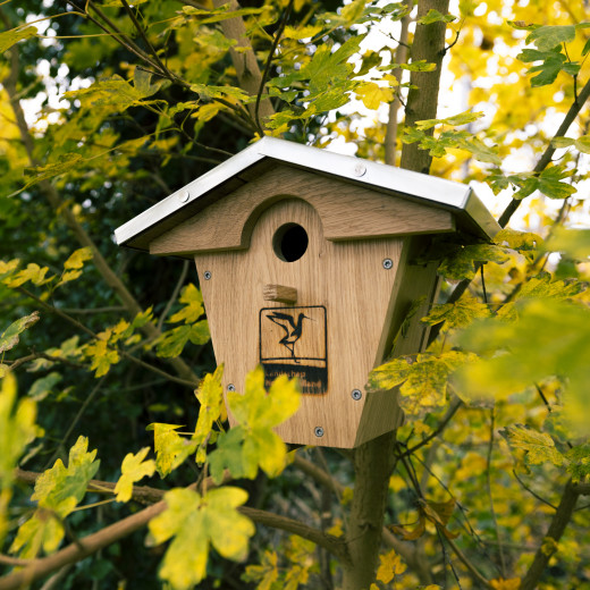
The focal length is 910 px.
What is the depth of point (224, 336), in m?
0.798
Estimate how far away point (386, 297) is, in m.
0.720
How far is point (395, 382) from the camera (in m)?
0.671
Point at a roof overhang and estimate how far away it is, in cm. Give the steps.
Position in the image: (315, 165)
Edge pixels: (115, 233), (465, 185)
Span in the image = √((465 − 115)² + (233 − 185)²) = 353 px
Real span ≈ 28.1 cm
Distance = focal length × real span ÷ span in the image = 910 × 28.1 ÷ 353 = 72.4 cm
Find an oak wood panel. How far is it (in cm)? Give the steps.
Position in the image: (315, 191)
Edge pixels: (150, 243), (447, 211)
Span in the image = √((447 − 150)² + (243 − 211)²) = 299 px
Real span ≈ 24.4 cm
Distance = focal length × real span ÷ span in the image = 910 × 24.4 ÷ 299 = 74.3 cm
